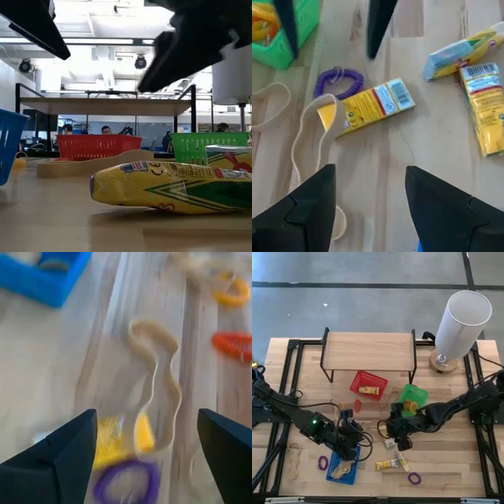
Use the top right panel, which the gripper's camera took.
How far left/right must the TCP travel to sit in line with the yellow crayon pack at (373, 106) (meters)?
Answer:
right: 0.016
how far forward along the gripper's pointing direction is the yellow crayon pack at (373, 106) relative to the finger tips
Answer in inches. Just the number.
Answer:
5.9
